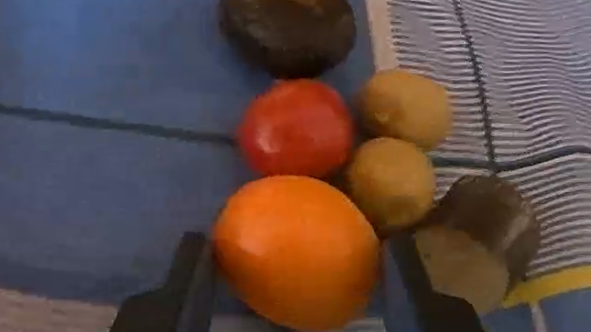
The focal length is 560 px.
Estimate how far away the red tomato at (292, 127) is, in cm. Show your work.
Physical span: about 3.2 cm
Opposite edges: (239, 125), (356, 131)
Span in pixels = sqrt((356 - 239)^2 + (131 - 125)^2) = 117 px
Depth = focal length * physical span / span in pixels = 560 * 3.2 / 117 = 15.3 cm
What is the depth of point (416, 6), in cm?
21.5
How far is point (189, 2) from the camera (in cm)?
18.3
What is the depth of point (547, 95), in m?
0.21
